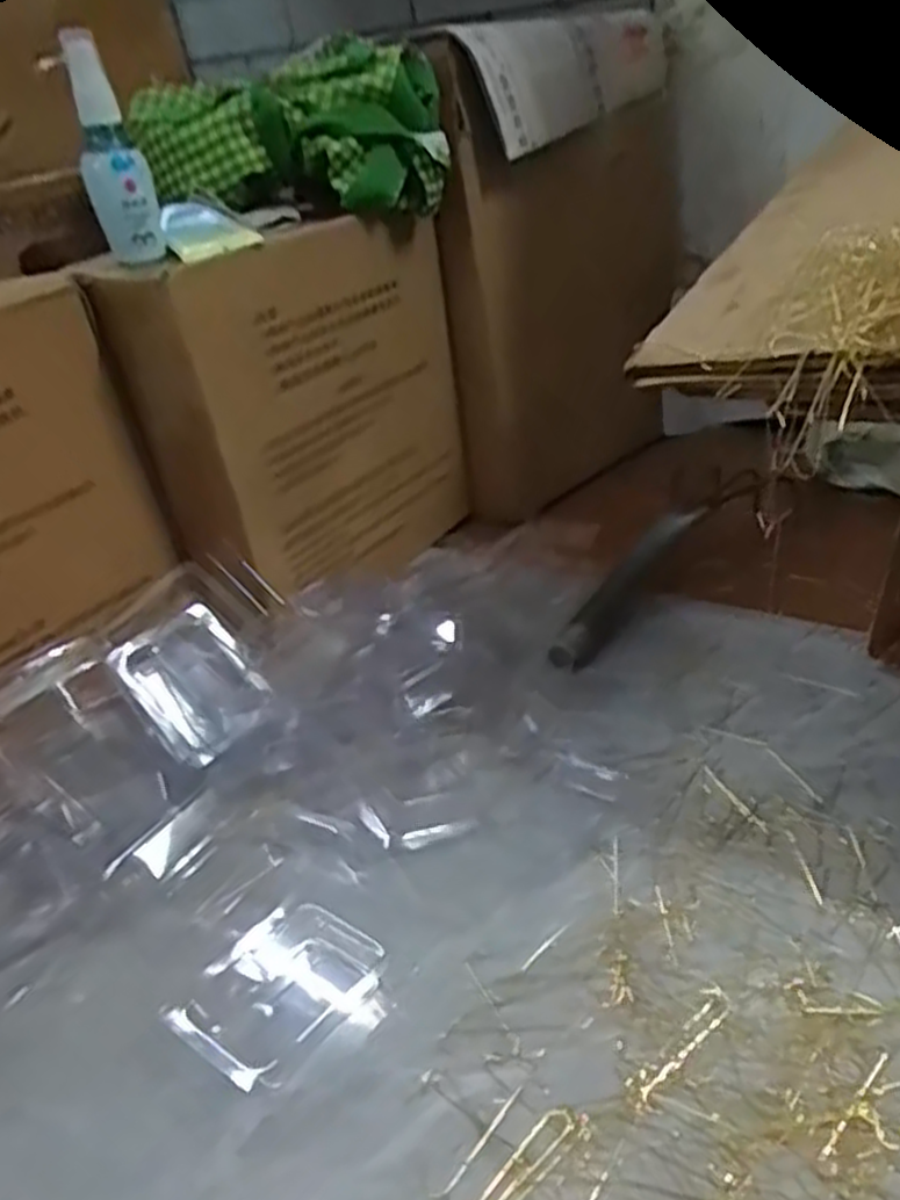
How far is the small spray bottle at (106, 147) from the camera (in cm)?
54.4
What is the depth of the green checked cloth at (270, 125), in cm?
65.2
